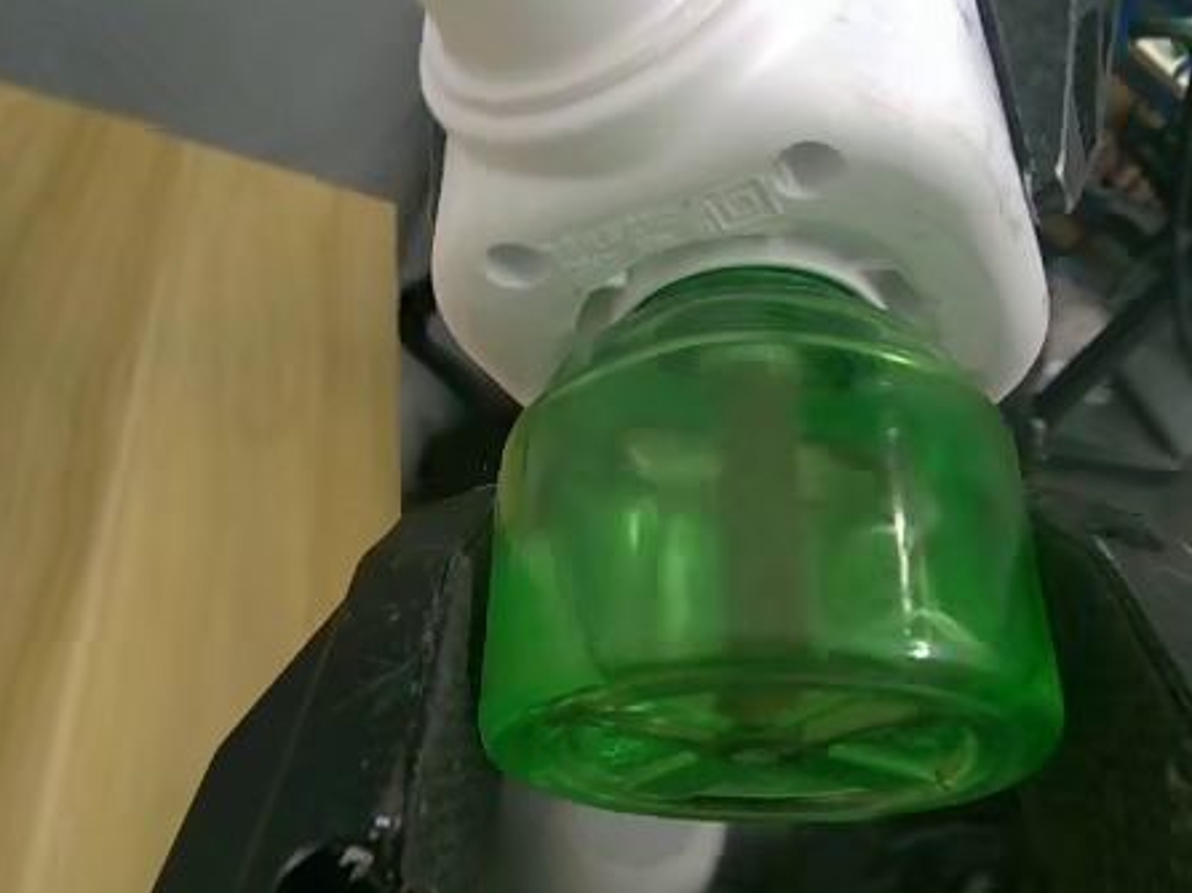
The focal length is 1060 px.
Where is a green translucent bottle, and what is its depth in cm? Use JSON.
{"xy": [768, 608], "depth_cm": 6.6}
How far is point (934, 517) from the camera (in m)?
0.07
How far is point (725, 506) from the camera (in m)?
0.07
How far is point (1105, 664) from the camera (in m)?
0.07
